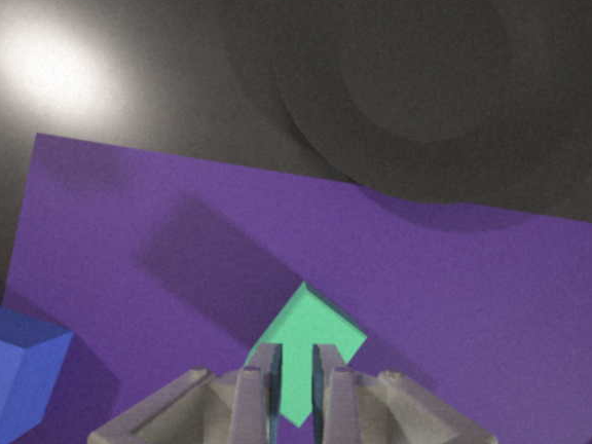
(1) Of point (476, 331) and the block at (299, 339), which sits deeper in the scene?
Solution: point (476, 331)
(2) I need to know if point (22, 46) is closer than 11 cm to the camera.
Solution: no
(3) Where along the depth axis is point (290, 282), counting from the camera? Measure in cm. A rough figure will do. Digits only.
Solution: 23
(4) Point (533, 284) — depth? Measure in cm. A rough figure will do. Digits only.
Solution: 23
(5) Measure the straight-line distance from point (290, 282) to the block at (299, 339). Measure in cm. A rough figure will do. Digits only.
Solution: 6
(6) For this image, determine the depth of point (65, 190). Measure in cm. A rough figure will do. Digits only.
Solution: 23
